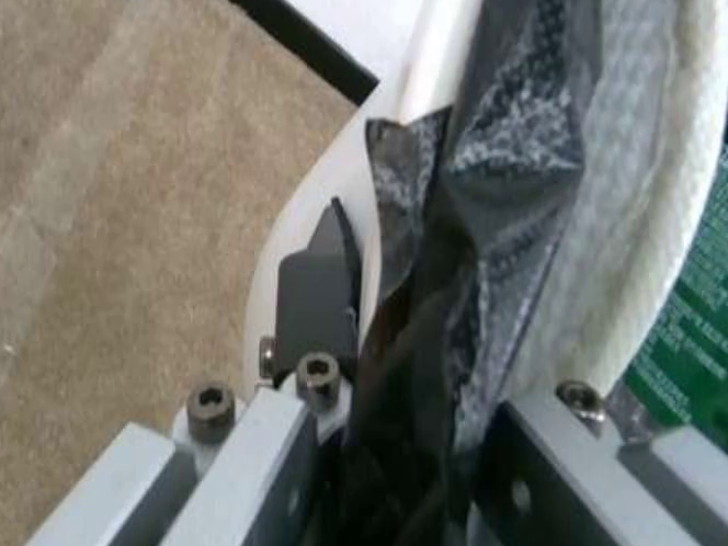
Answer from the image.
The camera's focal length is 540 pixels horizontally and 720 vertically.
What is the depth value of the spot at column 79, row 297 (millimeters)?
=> ~486 mm.
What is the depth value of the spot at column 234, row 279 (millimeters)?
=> ~603 mm.
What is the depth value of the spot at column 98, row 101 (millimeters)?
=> ~575 mm.
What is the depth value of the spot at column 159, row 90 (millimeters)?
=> ~637 mm.
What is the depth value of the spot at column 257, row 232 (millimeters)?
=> ~645 mm.
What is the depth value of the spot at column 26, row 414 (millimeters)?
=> ~424 mm.
